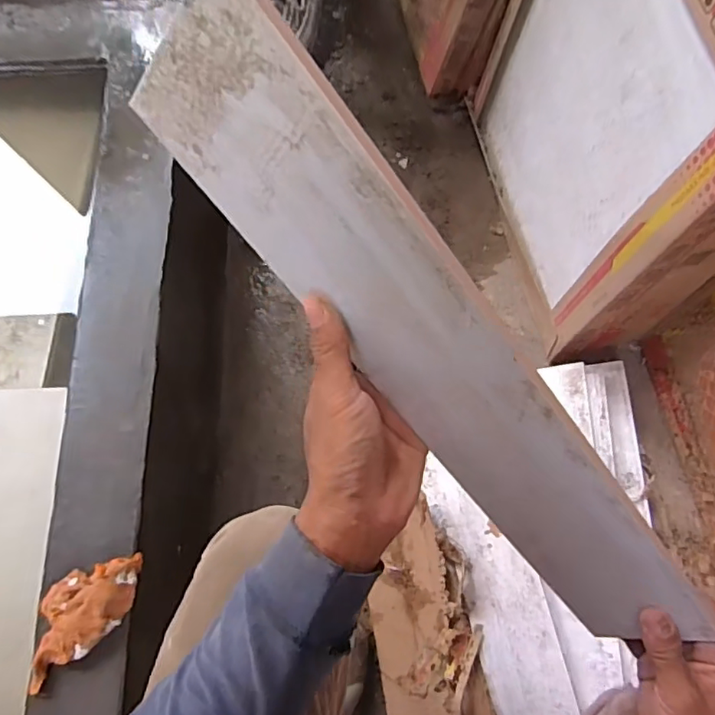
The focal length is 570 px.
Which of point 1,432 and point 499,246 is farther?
point 499,246

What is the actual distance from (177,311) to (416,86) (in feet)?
2.164

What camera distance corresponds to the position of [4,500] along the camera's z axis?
0.812 m

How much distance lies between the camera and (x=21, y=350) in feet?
2.896

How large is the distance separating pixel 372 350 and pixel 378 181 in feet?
0.367

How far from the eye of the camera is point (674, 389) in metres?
0.798

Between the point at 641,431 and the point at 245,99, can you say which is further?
the point at 641,431

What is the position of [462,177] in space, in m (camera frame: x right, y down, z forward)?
(0.200, -0.321, 1.061)

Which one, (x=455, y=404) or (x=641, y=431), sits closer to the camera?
(x=455, y=404)

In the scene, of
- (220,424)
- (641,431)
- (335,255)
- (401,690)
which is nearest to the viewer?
(335,255)

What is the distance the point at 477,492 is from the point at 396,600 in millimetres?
460

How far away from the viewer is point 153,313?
809mm

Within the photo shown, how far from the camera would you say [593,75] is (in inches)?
28.14

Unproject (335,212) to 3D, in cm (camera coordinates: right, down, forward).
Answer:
(-0.8, -7.3, 30.9)

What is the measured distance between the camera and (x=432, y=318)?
1.041ft

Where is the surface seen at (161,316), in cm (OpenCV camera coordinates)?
(-25.1, -4.8, 81.1)

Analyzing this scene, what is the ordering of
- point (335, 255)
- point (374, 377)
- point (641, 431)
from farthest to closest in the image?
point (641, 431) > point (374, 377) > point (335, 255)

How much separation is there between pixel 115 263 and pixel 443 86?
66.5cm

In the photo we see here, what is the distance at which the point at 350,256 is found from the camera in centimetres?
32.1

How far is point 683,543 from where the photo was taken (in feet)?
2.498

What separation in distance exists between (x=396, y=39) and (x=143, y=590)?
1.084 m

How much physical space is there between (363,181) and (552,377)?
0.656m

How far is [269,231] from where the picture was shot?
13.50 inches
